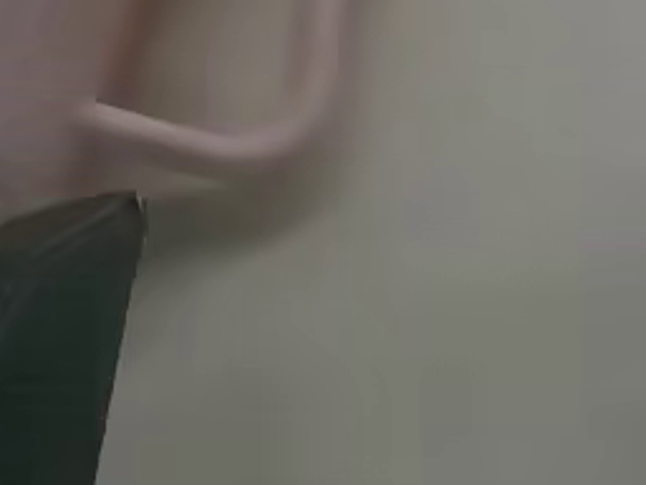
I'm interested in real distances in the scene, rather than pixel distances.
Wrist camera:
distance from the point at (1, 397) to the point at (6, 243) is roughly 1.5 cm
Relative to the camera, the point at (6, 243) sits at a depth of 8.0 cm.
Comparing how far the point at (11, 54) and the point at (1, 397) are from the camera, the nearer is the point at (1, 397).
